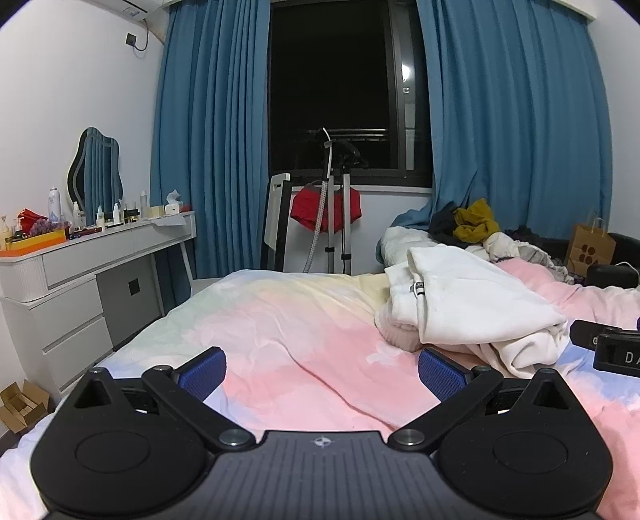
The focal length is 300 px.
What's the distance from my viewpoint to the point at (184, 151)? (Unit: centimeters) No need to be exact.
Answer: It's about 180 centimeters away.
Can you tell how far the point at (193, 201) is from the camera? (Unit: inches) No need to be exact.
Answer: It's 74 inches away.
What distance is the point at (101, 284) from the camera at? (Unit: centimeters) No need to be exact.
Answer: It's roughly 148 centimeters from the lens.
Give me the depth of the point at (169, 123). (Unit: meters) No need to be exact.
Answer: 1.72 meters.
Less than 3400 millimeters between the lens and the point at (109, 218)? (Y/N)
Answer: Y.
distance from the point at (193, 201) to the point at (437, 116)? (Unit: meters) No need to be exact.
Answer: 1.68 meters
